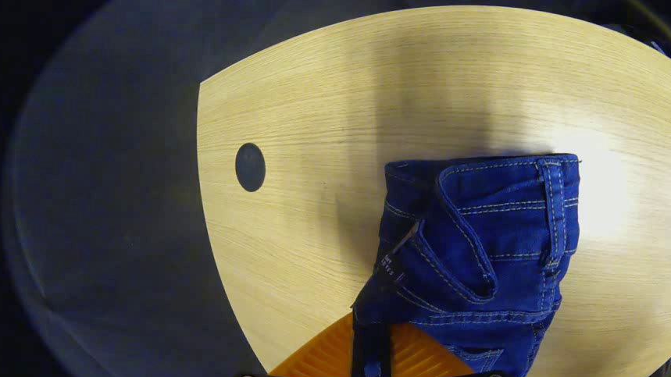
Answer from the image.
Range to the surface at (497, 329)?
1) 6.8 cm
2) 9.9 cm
2
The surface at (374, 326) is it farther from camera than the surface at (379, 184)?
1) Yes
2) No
2
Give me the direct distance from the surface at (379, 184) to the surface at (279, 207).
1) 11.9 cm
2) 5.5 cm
1
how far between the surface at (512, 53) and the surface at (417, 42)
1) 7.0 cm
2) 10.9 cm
1
